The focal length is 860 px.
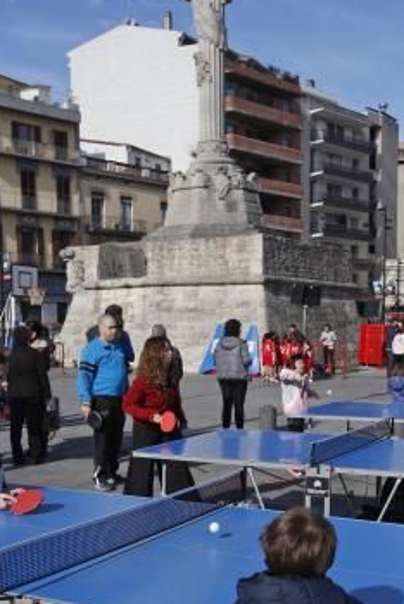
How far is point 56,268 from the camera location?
52829 millimetres

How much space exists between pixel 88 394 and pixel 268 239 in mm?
18780

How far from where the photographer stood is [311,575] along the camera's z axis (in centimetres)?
228

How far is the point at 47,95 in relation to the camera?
190 feet

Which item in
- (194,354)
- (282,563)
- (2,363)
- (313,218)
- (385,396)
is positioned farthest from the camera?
(313,218)

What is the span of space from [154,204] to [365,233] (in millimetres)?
22243

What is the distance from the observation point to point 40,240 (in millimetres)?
52887

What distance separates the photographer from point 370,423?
977 centimetres

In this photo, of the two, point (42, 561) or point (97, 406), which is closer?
point (42, 561)

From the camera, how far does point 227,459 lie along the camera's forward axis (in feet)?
19.8

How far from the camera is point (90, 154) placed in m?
60.7

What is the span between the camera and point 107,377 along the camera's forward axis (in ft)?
29.9

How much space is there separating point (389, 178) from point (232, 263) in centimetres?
5345

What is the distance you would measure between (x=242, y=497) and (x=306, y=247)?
22.2 meters

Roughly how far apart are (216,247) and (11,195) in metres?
26.8

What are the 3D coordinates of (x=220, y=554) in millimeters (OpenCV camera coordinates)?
(74, 1050, 3476)

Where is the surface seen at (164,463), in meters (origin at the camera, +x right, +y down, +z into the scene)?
(-0.29, 1.25, 6.57)

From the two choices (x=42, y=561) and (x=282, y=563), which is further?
(x=42, y=561)

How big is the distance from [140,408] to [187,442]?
615 mm

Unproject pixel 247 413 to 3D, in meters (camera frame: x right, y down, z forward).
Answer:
(0.83, 2.01, 15.37)

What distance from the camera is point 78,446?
40.3ft

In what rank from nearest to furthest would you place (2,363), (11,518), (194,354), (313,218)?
(11,518) < (2,363) < (194,354) < (313,218)
